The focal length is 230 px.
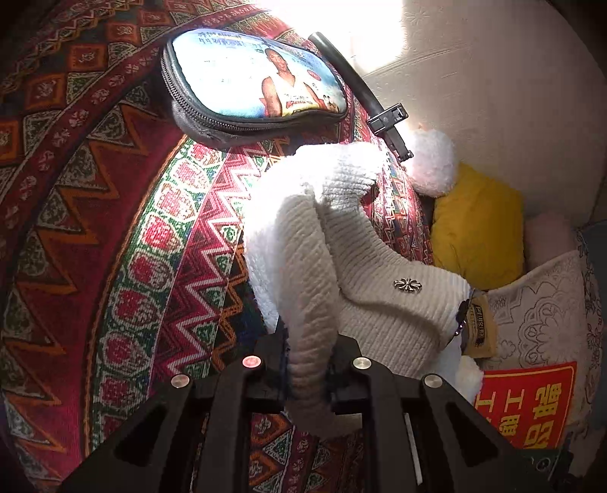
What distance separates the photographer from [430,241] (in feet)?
1.70

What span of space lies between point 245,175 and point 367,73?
1.474ft

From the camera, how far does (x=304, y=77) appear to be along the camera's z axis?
15.9cm

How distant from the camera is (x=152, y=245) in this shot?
0.308 ft

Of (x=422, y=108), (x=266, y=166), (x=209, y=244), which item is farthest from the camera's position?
(x=422, y=108)

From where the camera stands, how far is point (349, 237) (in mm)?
151

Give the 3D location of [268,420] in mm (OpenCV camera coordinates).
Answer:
(-22, 104, 121)

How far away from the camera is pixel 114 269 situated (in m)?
0.08

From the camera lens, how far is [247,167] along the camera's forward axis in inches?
5.62

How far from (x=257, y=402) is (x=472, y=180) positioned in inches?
27.20

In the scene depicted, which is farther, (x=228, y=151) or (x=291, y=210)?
(x=228, y=151)

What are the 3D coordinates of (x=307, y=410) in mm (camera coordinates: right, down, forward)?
(2, 68, 88)

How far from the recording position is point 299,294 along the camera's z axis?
0.10m

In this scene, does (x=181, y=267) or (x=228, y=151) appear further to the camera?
(x=228, y=151)

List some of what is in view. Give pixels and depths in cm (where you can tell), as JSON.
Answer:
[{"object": "red sign", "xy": [531, 402]}, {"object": "red patterned cloth", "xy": [114, 235], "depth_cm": 8.0}, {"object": "lace-covered cushion", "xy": [543, 319]}, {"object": "zipped pouch", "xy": [250, 83], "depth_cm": 11.6}, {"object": "clamp", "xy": [381, 112], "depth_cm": 34.2}, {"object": "white pompom", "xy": [433, 167], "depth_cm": 45.3}]

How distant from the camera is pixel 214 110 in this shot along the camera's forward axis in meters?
0.10

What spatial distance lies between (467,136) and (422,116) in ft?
0.46

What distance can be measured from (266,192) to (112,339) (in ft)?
0.34
